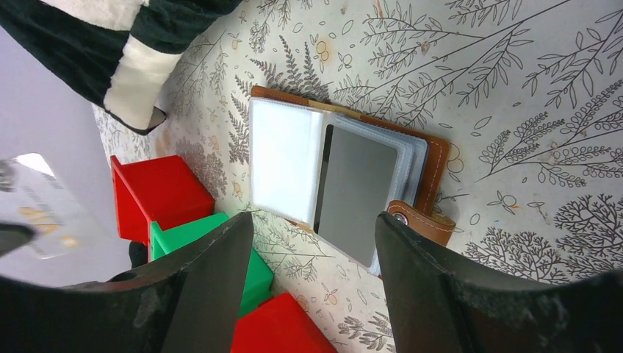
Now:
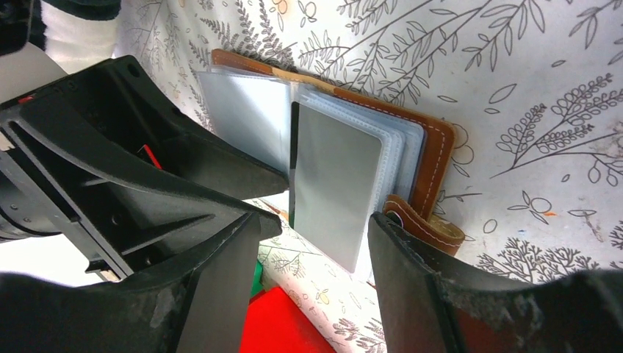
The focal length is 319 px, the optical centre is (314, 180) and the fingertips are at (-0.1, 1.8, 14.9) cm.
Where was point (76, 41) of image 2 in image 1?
[142, 68]
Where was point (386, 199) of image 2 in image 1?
[392, 203]
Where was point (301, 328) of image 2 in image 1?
[306, 331]
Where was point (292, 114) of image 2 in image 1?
[326, 134]
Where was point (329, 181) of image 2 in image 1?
[351, 186]
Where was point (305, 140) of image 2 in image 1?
[335, 155]
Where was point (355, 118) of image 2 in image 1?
[378, 134]
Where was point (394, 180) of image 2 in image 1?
[405, 181]
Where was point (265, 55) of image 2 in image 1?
[305, 90]
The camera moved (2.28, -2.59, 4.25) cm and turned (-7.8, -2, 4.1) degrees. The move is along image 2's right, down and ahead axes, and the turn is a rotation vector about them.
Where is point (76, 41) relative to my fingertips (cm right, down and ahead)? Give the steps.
Same point in image 1: (142, 68)
Lens distortion: small
With the camera's turn undone = (142, 68) rotated by (7.8, 2, -4.1) degrees = (138, 32)
Parallax in x = 138 - 76 = 62 px
Pixels from centre = 138 - 314 = -176 px
Depth = (focal length * move right - pixels from centre * move ahead) / parallax = (319 * 2.28 - (-176) * 4.25) / 62 = (727.32 - (-748)) / 62 = 1475.32 / 62 = 23.8 cm
Right of the camera ≈ -18.1 cm
Down from the camera ≈ -10.5 cm
Offset = (right, down, depth) - fingertips = (-18.1, -10.5, 23.8) - (-0.1, 1.8, 14.9) = (-18.0, -12.3, 8.9) cm
Is that point where the fingertips would close? no
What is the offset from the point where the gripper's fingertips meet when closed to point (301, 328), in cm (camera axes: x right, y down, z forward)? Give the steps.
Same point in image 1: (306, 331)
Lens distortion: small
With the camera's turn undone = (306, 331) rotated by (7.8, 2, -4.1) degrees = (326, 281)
Parallax in y = 281 - 328 = -47 px
Pixels from centre = 281 - 180 = 101 px
Depth = (focal length * move down - pixels from centre * move ahead) / parallax = (319 * (-2.59) - 101 * 4.25) / (-47) = (-826.21 - 429.25) / (-47) = -1255.46 / (-47) = 26.7 cm
Right of the camera = (x - centre x) * depth / focal length = (301 - 314) * 26.7 / 319 = -1.1 cm
Down from the camera = (y - centre y) * depth / focal length = (328 - 180) * 26.7 / 319 = 12.4 cm
Offset = (right, down, depth) - fingertips = (-1.1, 12.4, 26.7) - (-0.1, 1.8, 14.9) = (-1.0, 10.6, 11.8) cm
Is that point where the fingertips would close? no
